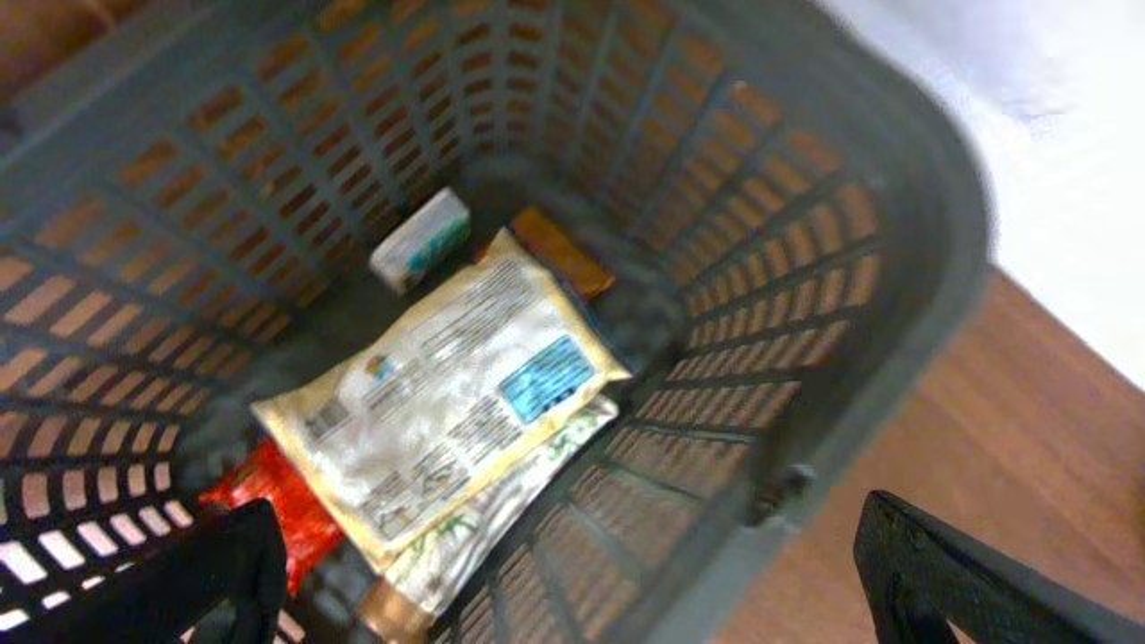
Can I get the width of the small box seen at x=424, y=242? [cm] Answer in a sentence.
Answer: The small box seen at x=424, y=242 measures 3.8 centimeters across.
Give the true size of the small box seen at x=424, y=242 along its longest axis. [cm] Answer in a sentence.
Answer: Based on the photo, the length of the small box seen at x=424, y=242 is estimated at 7.7 centimeters.
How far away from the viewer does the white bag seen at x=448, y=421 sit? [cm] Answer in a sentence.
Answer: The white bag seen at x=448, y=421 sits 37.5 centimeters from the camera.
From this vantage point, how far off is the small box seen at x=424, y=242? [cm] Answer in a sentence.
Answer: The range from the camera to the small box seen at x=424, y=242 is 40.4 centimeters.
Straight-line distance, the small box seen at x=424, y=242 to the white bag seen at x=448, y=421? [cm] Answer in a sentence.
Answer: The small box seen at x=424, y=242 and the white bag seen at x=448, y=421 sit about 12.5 centimeters from each other.
